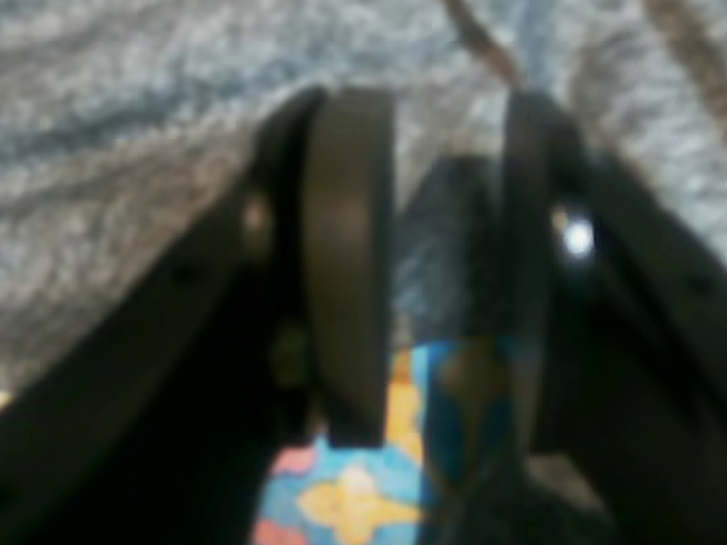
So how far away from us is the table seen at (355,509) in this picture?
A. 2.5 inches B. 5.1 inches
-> B.
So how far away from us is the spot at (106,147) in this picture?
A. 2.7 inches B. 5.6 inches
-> B.
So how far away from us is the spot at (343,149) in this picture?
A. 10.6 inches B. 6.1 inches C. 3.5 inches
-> C.
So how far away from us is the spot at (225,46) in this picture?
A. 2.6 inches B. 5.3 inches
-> B.
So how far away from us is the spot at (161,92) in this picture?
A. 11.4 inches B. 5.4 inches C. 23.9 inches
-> B.
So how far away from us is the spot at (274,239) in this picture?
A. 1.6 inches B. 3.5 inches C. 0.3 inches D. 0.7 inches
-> B.
